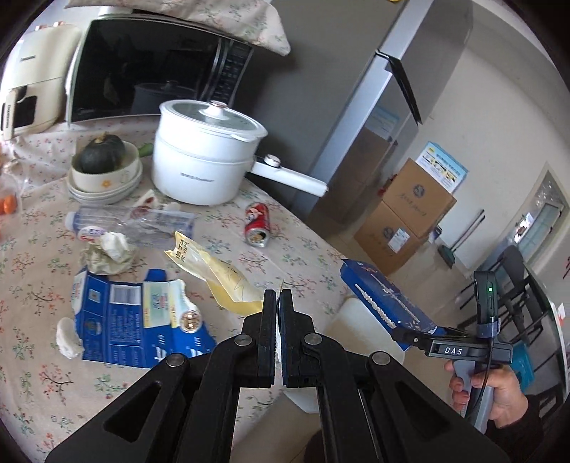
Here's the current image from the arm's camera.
Prompt: Range to the flattened blue carton? Answer in a sentence.
Response: That's 0.223 meters.

